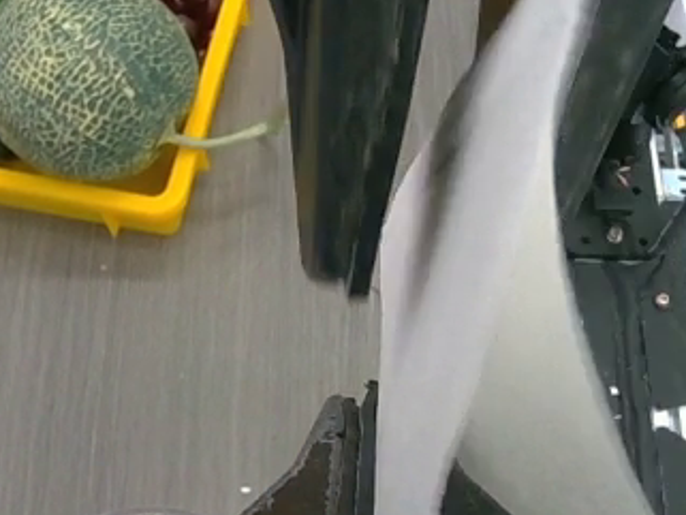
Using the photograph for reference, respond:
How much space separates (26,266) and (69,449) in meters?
0.126

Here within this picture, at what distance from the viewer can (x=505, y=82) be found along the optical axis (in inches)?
3.28

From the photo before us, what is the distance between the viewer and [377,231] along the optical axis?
86 mm

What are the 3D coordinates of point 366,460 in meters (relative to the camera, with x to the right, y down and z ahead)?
(0.003, 0.027, 0.109)

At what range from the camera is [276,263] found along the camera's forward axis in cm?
55.8

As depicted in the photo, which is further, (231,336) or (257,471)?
(231,336)

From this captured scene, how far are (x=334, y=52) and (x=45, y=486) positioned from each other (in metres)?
0.477

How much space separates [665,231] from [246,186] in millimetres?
288

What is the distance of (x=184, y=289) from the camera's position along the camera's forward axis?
54.8 centimetres

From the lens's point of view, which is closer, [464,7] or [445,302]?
[445,302]

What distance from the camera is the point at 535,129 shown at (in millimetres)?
77

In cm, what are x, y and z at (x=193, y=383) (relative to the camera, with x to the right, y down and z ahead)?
(-9.2, 7.8, 52.2)

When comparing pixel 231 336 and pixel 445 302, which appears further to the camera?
pixel 231 336

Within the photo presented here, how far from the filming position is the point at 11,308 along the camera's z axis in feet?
1.774

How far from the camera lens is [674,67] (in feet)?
1.540

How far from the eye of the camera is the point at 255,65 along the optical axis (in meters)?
0.625

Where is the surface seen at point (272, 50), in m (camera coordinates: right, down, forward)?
(-0.051, -0.151, 0.631)

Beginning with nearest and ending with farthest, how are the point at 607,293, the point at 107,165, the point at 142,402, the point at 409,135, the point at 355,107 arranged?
1. the point at 355,107
2. the point at 107,165
3. the point at 142,402
4. the point at 607,293
5. the point at 409,135

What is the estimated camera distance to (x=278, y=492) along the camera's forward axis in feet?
0.322

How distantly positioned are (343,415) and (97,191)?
0.405 m

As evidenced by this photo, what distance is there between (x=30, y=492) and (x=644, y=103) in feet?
1.402

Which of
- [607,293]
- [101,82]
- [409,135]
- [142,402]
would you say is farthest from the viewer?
[409,135]

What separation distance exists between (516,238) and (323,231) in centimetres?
2.0
